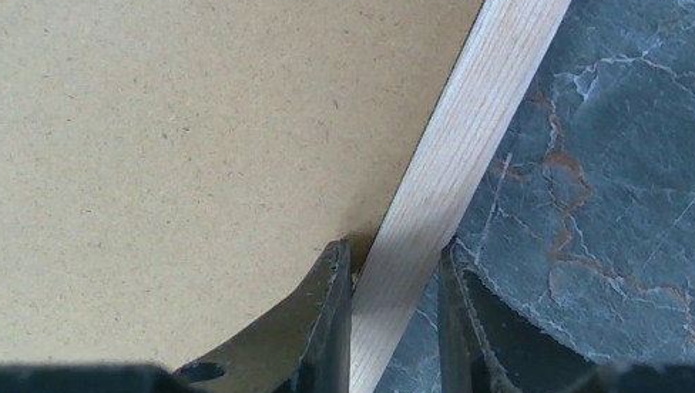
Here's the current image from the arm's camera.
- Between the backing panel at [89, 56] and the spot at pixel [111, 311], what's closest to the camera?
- The backing panel at [89, 56]
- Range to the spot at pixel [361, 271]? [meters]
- 0.154 m
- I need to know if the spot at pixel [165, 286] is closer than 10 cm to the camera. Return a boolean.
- False
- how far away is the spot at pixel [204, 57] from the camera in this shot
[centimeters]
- 14.5 cm
